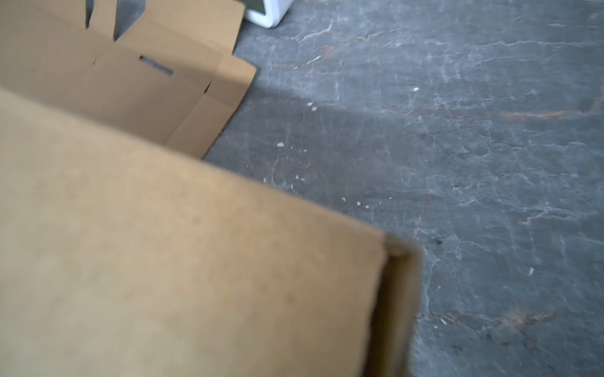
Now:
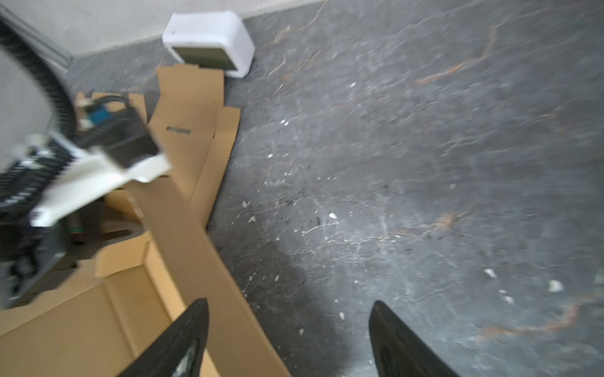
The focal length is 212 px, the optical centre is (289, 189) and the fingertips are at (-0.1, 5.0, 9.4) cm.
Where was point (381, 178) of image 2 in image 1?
[433, 227]
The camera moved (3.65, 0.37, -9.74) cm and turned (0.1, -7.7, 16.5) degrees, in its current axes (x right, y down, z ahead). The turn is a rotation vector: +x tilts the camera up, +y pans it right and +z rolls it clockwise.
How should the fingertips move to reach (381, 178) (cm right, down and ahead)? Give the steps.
Same point in image 1: (433, 227)
Lens distortion: small
With the camera's turn undone = (433, 227) rotated by (-0.1, 7.7, -16.5) degrees = (485, 180)
Disparity in x = 485 − 381 = 104 px
Pixels from centre = 485 − 289 = 196 px
Depth = (focal length × move right − pixels from centre × move ahead) / disparity = (212 × 3.65 − 196 × (-9.74)) / 104 = (773.8 − (-1909.04)) / 104 = 2682.84 / 104 = 25.8 cm
Right of the camera ≈ 11.3 cm
Down from the camera ≈ -1.2 cm
Offset = (right, down, depth) − fingertips = (11.3, -1.2, 25.8) − (-0.1, 5.0, 9.4) = (11.4, -6.2, 16.4) cm
Between the fingers? no
